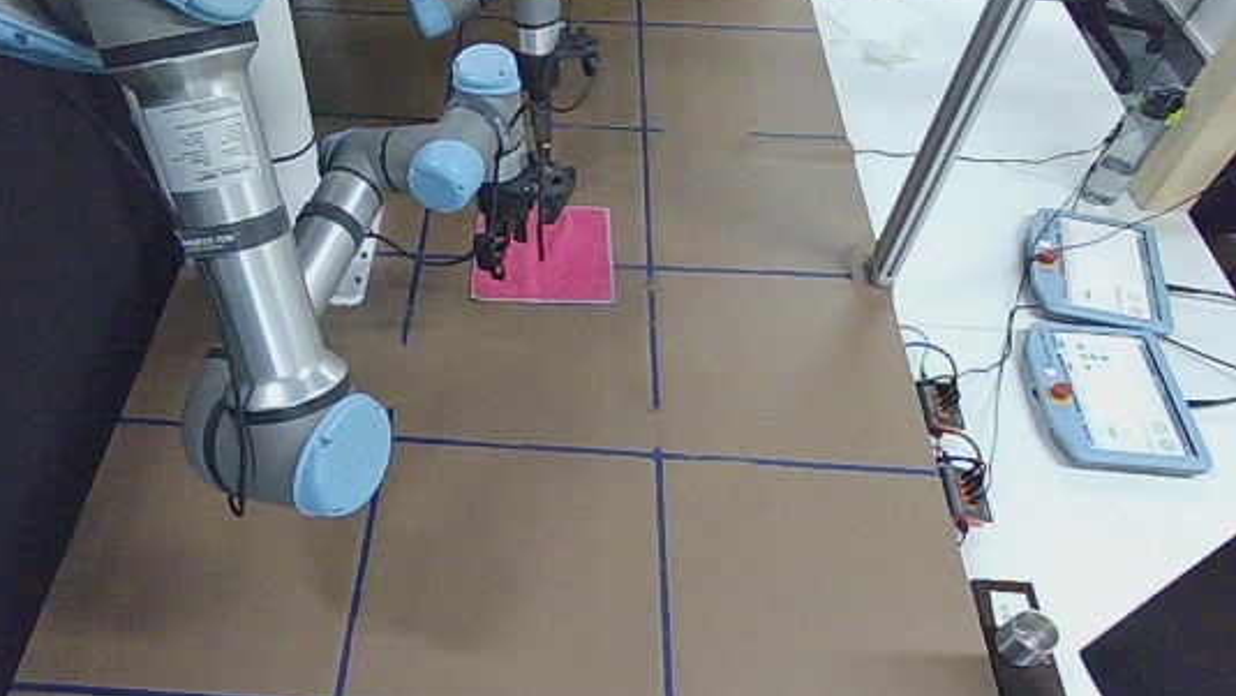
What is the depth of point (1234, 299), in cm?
158.4
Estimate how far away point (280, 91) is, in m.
1.19
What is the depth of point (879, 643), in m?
1.07
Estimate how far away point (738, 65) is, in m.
1.84
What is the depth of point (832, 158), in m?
1.64
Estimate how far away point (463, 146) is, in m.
0.94
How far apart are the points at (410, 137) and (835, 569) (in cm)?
76.3
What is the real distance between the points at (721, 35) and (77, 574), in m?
1.72
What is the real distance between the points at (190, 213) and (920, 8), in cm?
223.4
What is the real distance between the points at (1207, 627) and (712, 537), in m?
0.52
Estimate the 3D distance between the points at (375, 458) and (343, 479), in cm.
4.7
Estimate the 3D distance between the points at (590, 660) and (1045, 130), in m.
1.68
